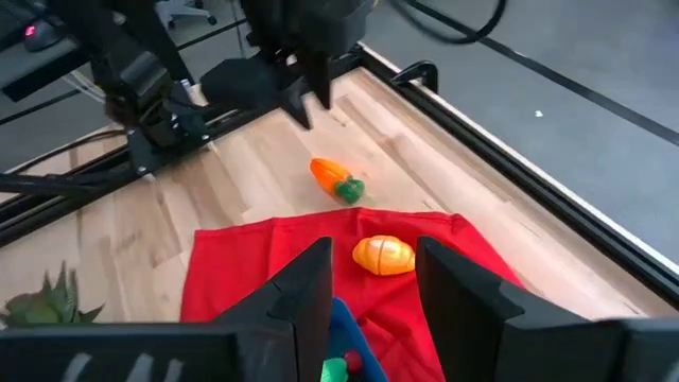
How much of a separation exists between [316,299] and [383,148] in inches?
17.66

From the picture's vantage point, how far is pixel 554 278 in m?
0.36

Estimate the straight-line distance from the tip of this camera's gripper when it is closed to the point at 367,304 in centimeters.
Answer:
27.8

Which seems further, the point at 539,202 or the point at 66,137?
the point at 66,137

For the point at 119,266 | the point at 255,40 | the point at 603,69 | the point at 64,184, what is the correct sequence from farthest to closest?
1. the point at 603,69
2. the point at 64,184
3. the point at 119,266
4. the point at 255,40

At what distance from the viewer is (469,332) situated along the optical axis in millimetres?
69

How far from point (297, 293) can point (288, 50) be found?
280 millimetres

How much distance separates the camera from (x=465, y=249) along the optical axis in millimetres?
391

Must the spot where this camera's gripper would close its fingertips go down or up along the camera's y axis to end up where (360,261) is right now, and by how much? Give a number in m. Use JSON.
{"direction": "down", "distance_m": 0.060}

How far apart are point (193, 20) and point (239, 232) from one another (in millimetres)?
2981

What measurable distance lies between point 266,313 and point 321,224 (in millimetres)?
381

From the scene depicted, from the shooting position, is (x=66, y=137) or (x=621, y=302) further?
(x=66, y=137)

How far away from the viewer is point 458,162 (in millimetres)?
475

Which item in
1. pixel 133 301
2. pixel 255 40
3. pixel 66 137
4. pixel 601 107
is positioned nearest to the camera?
pixel 255 40

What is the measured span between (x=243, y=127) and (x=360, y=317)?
1.242ft

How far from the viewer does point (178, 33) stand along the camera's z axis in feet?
8.83

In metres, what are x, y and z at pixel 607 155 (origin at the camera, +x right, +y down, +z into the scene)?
(1.152, -0.162, 1.509)

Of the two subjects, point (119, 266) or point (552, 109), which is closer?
point (119, 266)

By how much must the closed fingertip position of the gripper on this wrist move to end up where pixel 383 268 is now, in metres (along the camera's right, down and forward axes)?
(0.030, 0.066, 0.268)

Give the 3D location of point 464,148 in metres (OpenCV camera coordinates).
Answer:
(0.168, -0.063, 0.491)

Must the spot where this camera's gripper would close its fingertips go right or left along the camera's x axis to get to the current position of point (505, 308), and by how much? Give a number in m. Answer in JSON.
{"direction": "right", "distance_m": 0.018}

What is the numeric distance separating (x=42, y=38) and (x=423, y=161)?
0.84m

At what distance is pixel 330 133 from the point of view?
1.797 ft

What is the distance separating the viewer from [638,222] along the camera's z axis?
4.293ft

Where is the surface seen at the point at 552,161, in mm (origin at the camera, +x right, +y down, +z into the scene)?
(915, -135, 1525)

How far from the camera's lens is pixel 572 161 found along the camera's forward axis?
4.955ft

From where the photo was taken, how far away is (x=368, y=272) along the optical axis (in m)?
0.39
